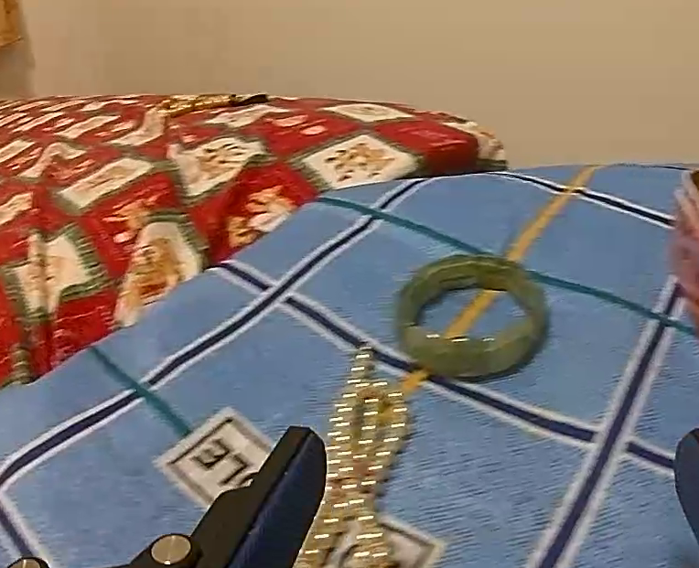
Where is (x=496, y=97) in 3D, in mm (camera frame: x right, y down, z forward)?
(345, -462, 1301)

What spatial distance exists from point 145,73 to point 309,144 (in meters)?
1.818

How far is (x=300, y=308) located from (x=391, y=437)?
0.079 meters

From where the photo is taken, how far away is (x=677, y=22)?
0.960m

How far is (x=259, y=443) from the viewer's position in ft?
0.637

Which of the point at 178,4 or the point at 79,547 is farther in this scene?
the point at 178,4

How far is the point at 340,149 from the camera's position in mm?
435

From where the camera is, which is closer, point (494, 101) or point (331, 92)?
point (494, 101)

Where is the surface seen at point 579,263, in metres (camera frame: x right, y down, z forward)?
(0.107, -0.010, 0.248)

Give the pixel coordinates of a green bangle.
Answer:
[475,317]

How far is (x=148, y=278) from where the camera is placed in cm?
30.3

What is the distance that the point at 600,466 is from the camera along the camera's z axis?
0.536ft

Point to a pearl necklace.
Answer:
[360,508]

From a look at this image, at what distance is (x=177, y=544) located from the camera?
7.9cm

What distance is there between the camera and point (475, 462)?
176mm

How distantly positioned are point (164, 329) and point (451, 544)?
0.154 meters

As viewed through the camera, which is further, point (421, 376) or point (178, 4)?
point (178, 4)

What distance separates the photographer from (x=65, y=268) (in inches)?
12.54

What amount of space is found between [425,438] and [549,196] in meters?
0.171
